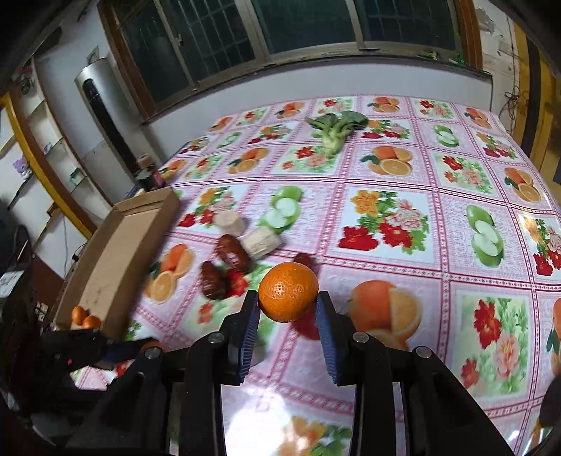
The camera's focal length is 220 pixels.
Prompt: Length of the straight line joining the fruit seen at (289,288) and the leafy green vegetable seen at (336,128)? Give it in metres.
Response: roughly 0.321 m

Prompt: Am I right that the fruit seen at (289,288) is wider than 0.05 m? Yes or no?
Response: no

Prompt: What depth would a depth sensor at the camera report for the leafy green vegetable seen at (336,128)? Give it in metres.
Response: Depth: 0.328 m.

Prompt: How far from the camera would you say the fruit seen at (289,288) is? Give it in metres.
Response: 0.108 m, roughly.

